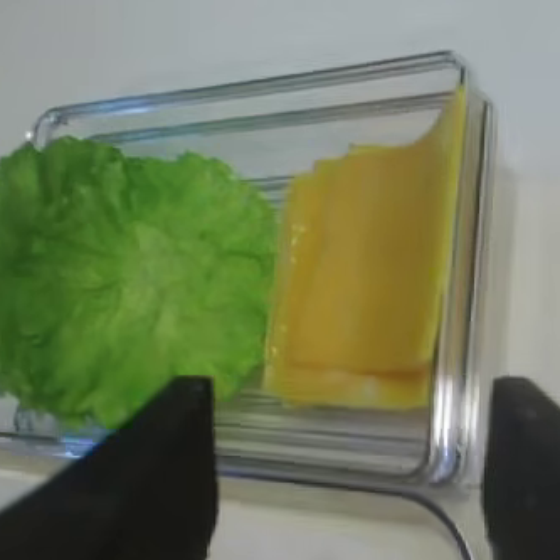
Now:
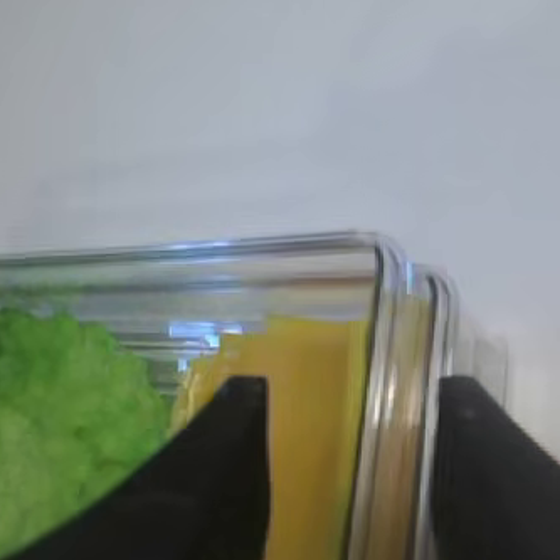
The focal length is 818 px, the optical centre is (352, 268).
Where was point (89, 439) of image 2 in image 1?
[211, 239]
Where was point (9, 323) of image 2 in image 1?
[141, 165]
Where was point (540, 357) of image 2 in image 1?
[540, 174]
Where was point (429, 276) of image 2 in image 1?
[484, 102]
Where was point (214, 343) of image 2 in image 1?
[310, 168]
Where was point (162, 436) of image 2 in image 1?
[270, 233]
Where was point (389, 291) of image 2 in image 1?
[467, 89]
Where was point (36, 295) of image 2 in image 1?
[169, 138]
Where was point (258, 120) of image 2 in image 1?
[322, 31]
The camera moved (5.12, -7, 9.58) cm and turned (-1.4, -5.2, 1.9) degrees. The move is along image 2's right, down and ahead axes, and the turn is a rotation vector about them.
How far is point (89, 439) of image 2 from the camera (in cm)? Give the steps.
In image 1: (211, 239)
Lens distortion: small
Without the rotation = (211, 239) rotated by (1.4, 5.2, -1.9) degrees = (285, 223)
Parallax in y = 223 - 439 = -216 px
Pixels from centre = 223 - 268 = -45 px
Depth = (focal length · move down - pixels from centre · move ahead) / parallax = (818 · (-7) - (-45) · 9.58) / (-216) = (-5726 - (-431.1)) / (-216) = -5294.9 / (-216) = 24.5 cm
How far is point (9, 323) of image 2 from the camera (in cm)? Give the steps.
In image 1: (141, 165)
Lens distortion: small
Without the rotation = (141, 165) rotated by (1.4, 5.2, -1.9) degrees = (214, 153)
Parallax in x = 214 - 9 = 205 px
Pixels from centre = 214 - 352 = -138 px
Depth = (focal length · move right - pixels from centre · move ahead) / parallax = (818 · 5.12 - (-138) · 9.58) / 205 = (4188.16 - (-1322.04)) / 205 = 5510.2 / 205 = 26.9 cm
